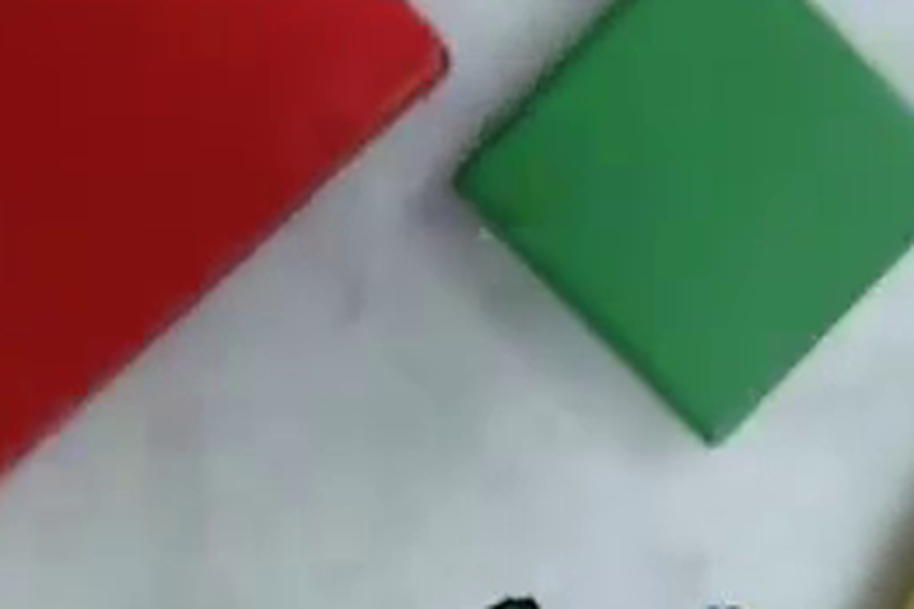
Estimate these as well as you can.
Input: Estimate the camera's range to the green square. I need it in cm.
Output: 15.3 cm
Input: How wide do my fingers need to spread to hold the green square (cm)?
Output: 3.7 cm
